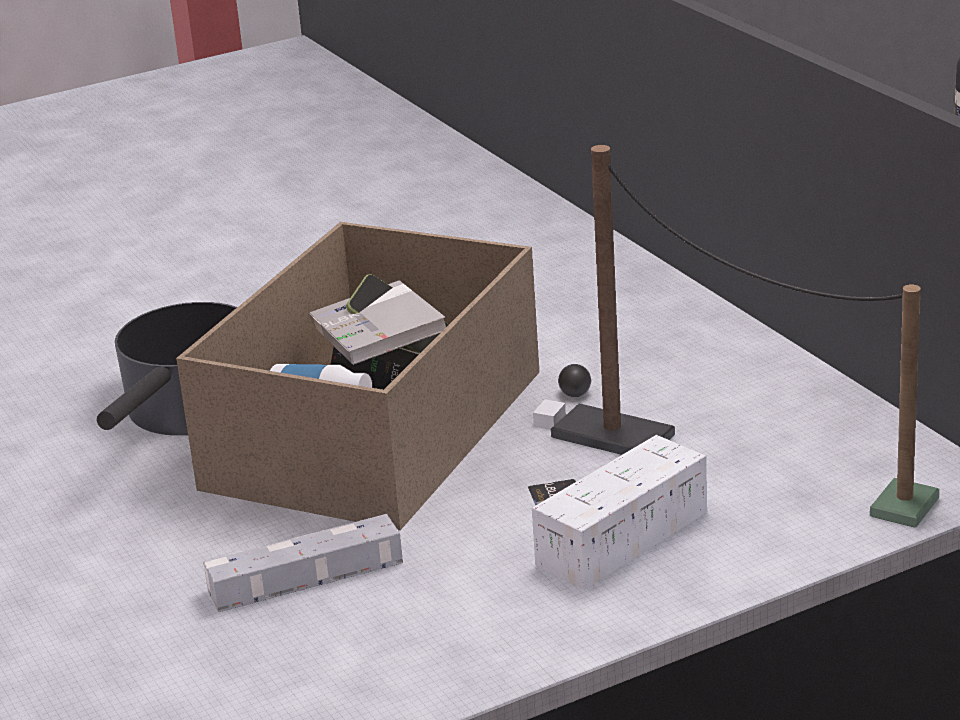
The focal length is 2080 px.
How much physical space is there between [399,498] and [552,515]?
19.8 centimetres

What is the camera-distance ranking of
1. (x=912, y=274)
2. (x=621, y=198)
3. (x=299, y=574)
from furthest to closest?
(x=621, y=198) → (x=912, y=274) → (x=299, y=574)

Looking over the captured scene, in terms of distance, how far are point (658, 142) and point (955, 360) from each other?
1.977ft

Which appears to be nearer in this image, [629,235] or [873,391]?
[873,391]

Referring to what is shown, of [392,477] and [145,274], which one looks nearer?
[392,477]

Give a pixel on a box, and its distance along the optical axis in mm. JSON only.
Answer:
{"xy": [303, 562], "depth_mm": 2150}

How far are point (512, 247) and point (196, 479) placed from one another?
0.467 metres

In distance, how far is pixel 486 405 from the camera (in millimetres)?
2419

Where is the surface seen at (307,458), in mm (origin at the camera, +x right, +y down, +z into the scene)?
(-188, 107, 2264)

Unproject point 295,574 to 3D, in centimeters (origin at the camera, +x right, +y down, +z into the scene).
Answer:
(-19.1, 22.2, 215.3)

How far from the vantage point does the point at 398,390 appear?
220.0 centimetres

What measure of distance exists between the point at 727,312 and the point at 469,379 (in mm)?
453

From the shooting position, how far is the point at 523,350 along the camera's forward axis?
98.33 inches

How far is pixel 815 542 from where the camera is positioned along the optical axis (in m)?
2.180

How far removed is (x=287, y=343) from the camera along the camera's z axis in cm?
248.9

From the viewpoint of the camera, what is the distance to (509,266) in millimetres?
2431

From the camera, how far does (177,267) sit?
2900 millimetres

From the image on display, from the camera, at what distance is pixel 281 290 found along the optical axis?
2458mm

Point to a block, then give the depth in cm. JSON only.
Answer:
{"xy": [548, 414], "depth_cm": 242.0}
